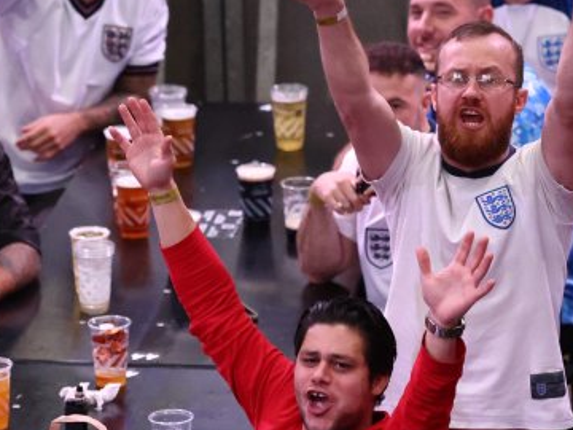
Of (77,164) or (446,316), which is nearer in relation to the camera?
(446,316)

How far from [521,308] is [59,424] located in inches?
51.7

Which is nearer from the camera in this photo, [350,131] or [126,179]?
[350,131]

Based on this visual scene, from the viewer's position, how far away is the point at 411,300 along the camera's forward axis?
10732 mm

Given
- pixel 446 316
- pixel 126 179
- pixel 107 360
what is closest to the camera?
pixel 446 316

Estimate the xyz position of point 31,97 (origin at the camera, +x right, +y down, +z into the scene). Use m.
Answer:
(-1.03, -0.47, 17.29)

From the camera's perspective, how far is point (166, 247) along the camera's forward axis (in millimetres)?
10652

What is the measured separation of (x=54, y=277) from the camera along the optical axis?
563 inches

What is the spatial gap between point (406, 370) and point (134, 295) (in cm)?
318

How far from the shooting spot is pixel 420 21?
569 inches

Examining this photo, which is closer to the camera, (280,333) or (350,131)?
(350,131)

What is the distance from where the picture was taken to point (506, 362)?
10.5 m

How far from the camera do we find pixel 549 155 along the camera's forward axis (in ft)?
34.5

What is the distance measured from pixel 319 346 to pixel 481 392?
2.20 feet

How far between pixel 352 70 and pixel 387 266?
2.28m

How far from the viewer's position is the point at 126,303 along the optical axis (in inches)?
542

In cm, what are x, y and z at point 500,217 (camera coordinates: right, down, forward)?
(53, 1, 1059)

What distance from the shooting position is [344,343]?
32.8ft

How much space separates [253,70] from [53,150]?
4.33 meters

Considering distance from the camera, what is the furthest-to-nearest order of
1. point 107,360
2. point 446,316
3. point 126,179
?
point 126,179 → point 107,360 → point 446,316

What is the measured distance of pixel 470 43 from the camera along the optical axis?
34.9ft

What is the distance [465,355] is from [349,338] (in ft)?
0.97

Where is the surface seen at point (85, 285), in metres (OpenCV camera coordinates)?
(-0.64, 0.22, 13.57)
